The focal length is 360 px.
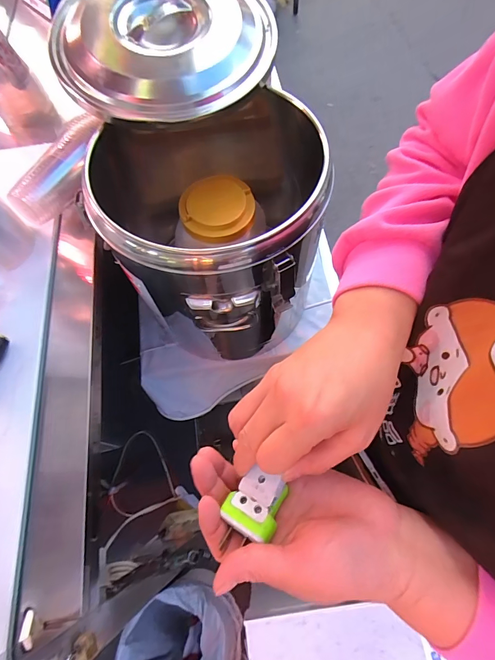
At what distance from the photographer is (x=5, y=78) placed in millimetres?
604

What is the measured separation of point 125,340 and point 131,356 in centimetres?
5.7

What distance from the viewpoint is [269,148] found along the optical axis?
689 mm

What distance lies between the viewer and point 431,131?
0.987 ft

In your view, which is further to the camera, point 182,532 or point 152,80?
point 182,532

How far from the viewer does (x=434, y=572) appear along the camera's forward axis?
0.232 metres

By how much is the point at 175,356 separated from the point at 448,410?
1.806ft

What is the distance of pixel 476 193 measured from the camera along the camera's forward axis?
8.73 inches

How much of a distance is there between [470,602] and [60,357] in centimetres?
65.7

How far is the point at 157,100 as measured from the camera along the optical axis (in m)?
0.453

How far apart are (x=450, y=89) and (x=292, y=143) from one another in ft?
1.482

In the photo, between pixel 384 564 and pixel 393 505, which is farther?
pixel 393 505

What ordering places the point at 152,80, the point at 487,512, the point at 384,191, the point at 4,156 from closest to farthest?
the point at 487,512
the point at 384,191
the point at 152,80
the point at 4,156

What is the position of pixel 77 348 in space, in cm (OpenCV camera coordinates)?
(-31.2, 3.4, 66.5)

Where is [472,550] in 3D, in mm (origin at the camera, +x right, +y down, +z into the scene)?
(140, 137, 228)

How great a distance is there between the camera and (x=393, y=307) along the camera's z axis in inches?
9.92

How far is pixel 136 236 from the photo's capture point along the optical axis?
398 millimetres

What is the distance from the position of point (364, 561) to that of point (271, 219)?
0.729 metres

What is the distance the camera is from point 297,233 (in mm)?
418

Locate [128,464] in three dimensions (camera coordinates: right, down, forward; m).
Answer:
(-0.376, 0.425, 1.164)

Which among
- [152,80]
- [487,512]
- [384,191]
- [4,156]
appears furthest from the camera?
[4,156]

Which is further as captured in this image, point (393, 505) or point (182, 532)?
point (182, 532)
